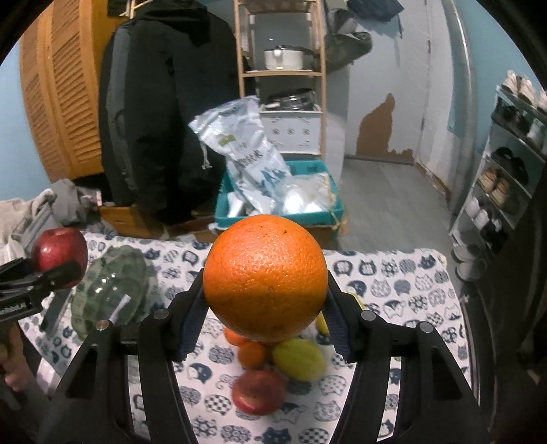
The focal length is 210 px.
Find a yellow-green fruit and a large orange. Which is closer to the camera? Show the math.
Yellow-green fruit: pixel (299, 358), depth ~ 23.0 cm
Large orange: pixel (265, 273), depth ~ 8.4 cm
Depths: 8.4 < 23.0
Answer: large orange
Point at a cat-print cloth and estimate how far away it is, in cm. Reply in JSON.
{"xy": [407, 287], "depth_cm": 33.2}
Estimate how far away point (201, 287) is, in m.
0.095
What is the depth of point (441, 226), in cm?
92.7
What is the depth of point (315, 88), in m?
0.812
